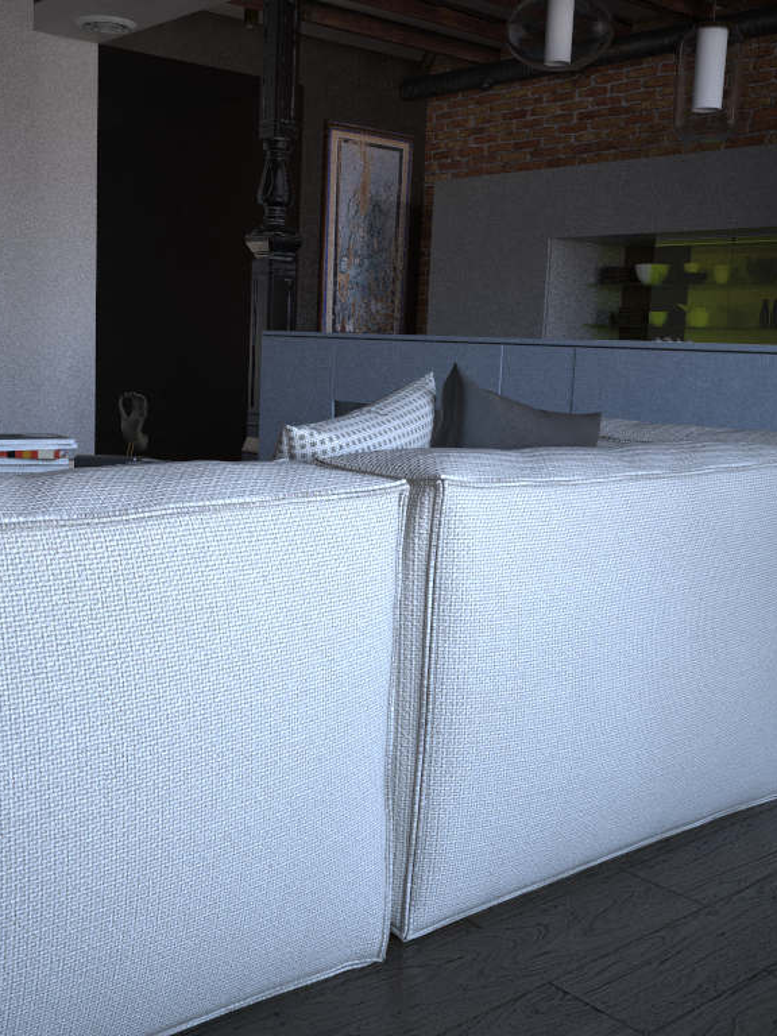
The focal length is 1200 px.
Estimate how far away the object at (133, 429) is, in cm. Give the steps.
Opposite edges: (134, 392), (136, 459)
Real size ~ 21.6 cm
Size in pixels = sqrt((136 - 134)**2 + (459 - 392)**2) = 67 px
Depth = focal length * real size / size in pixels = 1200 * 21.6 / 67 = 386.9 cm
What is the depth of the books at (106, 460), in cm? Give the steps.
Opposite edges: (73, 461), (139, 461)
Real size ~ 20.5 cm
Size in pixels = 139 - 73 = 66 px
Depth = focal length * real size / size in pixels = 1200 * 20.5 / 66 = 372.7 cm
